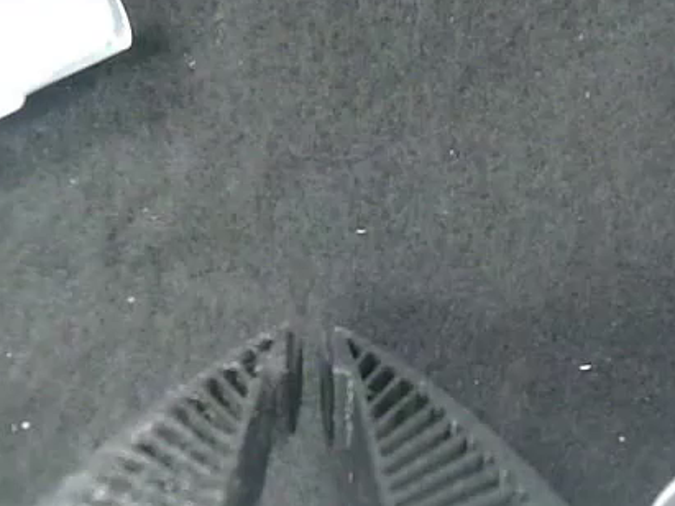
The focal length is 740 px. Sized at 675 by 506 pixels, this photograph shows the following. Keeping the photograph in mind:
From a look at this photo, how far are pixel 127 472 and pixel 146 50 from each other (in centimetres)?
8.7

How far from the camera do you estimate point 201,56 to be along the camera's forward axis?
14.8cm

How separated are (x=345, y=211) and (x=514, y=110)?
39 mm

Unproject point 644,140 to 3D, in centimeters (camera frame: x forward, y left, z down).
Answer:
(14.2, -5.9, -2.2)

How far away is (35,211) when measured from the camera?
14.6cm

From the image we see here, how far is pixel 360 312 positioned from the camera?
14.0 cm

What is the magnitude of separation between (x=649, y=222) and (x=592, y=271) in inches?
0.56

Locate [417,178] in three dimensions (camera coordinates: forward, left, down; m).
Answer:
(0.141, -0.015, -0.014)

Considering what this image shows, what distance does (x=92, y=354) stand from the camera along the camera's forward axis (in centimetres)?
14.0

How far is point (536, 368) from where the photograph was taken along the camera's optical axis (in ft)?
0.455

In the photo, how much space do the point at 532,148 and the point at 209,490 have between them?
0.087 m

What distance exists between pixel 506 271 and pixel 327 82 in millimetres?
51

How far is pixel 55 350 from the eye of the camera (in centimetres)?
14.0

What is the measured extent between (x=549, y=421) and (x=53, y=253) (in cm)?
9.8

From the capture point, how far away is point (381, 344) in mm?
140

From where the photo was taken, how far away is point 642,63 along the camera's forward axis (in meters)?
0.146

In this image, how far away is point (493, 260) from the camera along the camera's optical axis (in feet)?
0.458

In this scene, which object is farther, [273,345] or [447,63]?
[447,63]

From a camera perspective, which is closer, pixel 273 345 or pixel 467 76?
pixel 273 345

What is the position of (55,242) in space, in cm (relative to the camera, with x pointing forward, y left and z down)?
(14.2, 5.3, -0.2)
